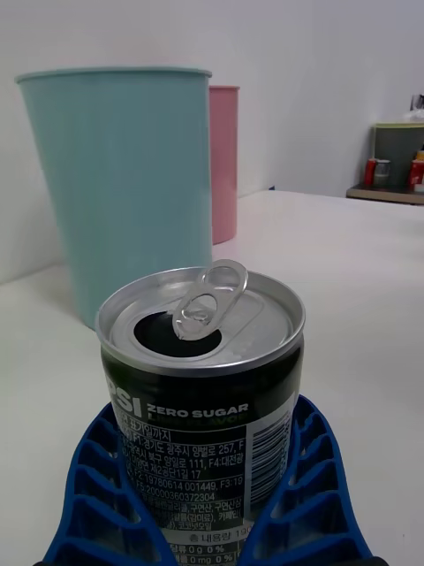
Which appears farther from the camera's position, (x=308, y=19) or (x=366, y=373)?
(x=308, y=19)

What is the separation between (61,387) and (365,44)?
4.750 ft

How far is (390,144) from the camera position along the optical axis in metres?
1.41

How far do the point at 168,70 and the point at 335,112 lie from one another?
3.554 ft

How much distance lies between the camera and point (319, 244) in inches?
21.24

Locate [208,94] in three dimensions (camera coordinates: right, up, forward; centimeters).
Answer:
(-0.2, 16.2, 29.4)

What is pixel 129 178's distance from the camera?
10.53 inches

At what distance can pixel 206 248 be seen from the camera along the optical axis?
345 mm

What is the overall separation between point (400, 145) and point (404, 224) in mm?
1002

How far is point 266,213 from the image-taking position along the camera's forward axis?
27.81 inches

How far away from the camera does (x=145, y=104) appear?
0.811 feet

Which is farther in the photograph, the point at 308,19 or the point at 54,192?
the point at 308,19

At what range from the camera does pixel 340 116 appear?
46.48 inches

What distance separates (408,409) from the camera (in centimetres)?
23.9

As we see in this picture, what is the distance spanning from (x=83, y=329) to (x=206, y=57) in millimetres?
559

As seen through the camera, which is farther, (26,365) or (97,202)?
(26,365)

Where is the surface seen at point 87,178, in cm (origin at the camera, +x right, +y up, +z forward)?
(-9.5, 8.2, 26.7)
